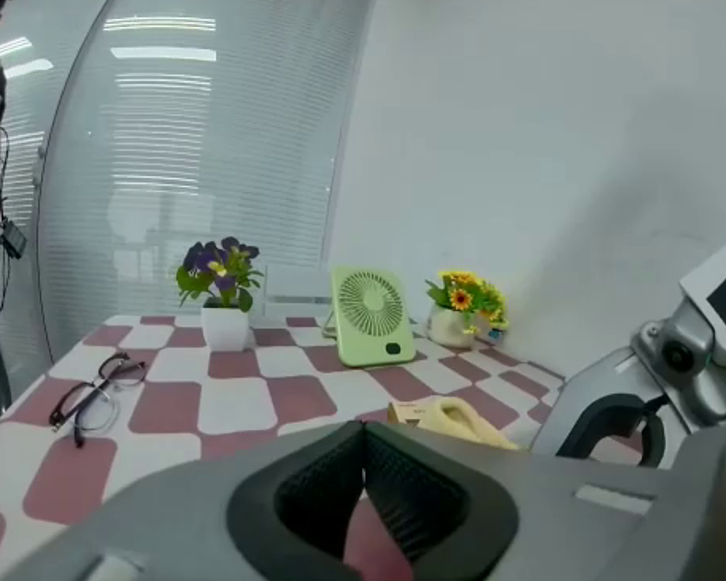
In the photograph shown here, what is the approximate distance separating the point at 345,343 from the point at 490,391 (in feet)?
0.711

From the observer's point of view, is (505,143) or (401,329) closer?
(401,329)

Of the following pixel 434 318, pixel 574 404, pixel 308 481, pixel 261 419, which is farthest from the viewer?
pixel 434 318

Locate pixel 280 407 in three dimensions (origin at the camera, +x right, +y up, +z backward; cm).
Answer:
(-8.1, -11.4, -21.2)

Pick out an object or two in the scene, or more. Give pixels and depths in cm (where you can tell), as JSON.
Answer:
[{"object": "green fan", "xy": [372, 316], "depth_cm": 35.7}, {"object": "cloth", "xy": [451, 416]}]

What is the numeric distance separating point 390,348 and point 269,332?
0.209 m

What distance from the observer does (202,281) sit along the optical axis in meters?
0.264

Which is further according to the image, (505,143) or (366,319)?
(505,143)

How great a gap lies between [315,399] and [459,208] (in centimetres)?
61.8

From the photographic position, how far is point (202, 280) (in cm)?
26.3

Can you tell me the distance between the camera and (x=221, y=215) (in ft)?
2.427

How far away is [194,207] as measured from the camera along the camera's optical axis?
699 mm

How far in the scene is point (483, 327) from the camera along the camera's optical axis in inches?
18.18

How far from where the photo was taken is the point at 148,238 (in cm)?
64.9

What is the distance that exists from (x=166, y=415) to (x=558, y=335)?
615 mm

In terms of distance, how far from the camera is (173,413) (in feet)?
0.543

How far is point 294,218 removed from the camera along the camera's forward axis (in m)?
0.839

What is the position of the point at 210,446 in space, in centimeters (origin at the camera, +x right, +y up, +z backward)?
(-11.8, -11.9, -14.4)
